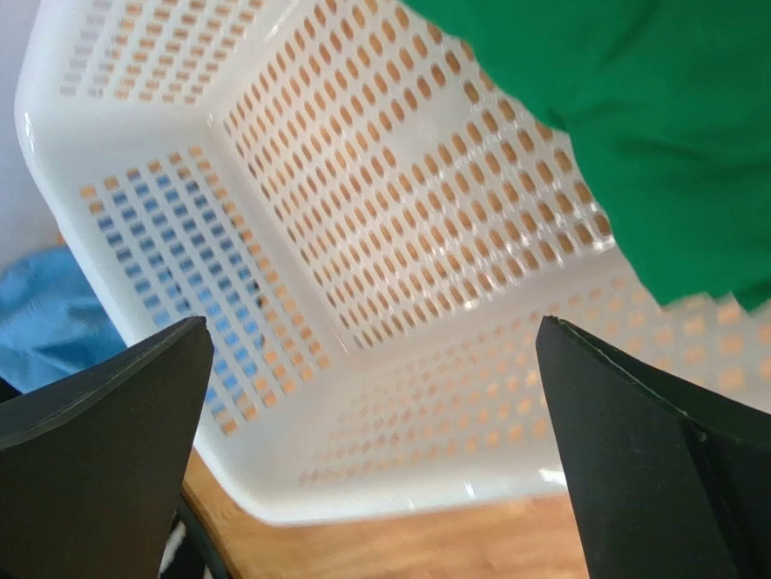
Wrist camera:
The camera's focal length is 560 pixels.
Measured left/right from the fingertips, the shirt at column 688, row 120 sits 0.116 meters to the right.
The forward distance from the fingertips along the tool axis to the shirt at column 688, row 120 is 0.089 meters.
